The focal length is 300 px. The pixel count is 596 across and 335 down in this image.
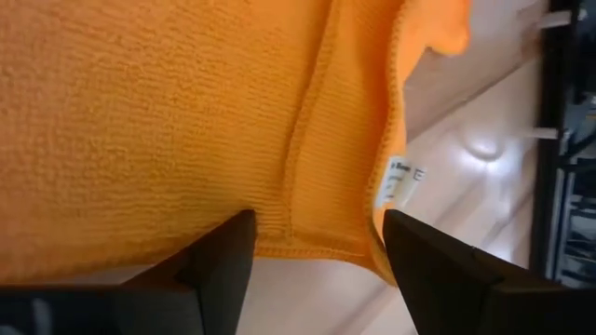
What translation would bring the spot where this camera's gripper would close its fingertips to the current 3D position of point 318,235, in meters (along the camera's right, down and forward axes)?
(-0.001, 0.010, 0.019)

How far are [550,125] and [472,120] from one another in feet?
0.506

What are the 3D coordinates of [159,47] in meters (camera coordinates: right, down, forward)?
(-0.037, -0.033, 0.082)

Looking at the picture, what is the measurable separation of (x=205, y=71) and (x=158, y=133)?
0.076ft

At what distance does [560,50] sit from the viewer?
270 mm

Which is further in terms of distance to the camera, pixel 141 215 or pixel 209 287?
pixel 141 215

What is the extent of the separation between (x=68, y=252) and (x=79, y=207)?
0.012 metres

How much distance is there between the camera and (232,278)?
7.4 cm

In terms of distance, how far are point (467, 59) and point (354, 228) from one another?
0.141m

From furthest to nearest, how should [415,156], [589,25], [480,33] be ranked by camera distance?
[589,25]
[480,33]
[415,156]

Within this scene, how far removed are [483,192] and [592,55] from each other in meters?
0.159

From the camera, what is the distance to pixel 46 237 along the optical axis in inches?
2.93

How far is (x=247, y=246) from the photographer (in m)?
0.087

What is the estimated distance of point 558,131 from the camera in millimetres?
291

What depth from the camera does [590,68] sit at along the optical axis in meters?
0.267

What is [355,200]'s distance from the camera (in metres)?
0.133

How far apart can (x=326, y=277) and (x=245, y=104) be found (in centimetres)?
9.0

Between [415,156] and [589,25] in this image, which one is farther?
[589,25]

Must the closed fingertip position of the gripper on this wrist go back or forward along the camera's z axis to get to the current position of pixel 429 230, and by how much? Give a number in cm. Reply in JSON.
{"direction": "back", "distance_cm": 2.2}

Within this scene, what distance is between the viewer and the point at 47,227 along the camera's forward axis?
2.92 inches

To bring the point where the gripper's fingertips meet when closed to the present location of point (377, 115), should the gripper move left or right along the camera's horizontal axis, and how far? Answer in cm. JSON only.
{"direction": "right", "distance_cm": 2.5}

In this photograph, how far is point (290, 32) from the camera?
106mm

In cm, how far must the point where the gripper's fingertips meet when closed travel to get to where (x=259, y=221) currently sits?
2.4

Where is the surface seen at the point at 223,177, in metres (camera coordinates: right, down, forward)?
(-0.024, 0.003, 0.101)

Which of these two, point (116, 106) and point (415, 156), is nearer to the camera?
point (116, 106)

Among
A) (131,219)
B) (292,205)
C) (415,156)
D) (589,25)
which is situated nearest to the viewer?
(131,219)

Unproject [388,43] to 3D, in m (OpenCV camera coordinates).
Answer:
(0.039, -0.053, 0.125)
